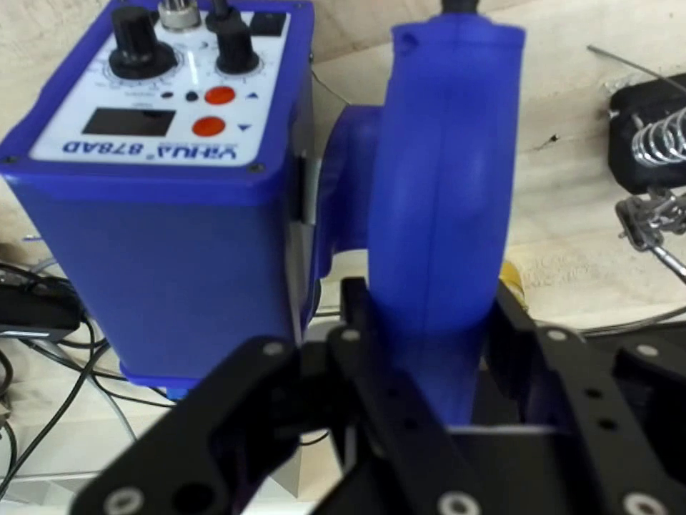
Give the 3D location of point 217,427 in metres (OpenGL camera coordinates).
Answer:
(-0.022, -0.030, -0.093)

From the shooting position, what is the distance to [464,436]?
0.096 metres

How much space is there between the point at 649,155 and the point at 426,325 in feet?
0.590

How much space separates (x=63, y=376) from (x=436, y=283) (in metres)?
0.583

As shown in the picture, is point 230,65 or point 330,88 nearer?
point 230,65

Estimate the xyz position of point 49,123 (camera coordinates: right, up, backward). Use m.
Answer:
(-0.106, 0.048, -0.186)

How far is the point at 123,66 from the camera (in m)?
0.204

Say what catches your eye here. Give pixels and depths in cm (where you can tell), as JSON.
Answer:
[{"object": "station", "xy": [155, 251], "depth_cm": 19.5}, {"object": "blue holder", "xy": [346, 190]}, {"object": "blue heat gun", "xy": [444, 179], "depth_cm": 12.4}]

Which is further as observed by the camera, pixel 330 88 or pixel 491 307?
pixel 330 88

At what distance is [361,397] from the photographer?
96 millimetres

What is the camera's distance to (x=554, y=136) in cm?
31.4

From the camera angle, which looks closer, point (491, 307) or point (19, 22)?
point (491, 307)

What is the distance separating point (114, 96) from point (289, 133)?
0.070 metres

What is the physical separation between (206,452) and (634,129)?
278 mm

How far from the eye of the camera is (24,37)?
0.922 feet

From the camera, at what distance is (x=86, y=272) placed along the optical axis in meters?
0.208

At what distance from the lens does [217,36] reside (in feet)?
0.674

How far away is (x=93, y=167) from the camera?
0.559ft
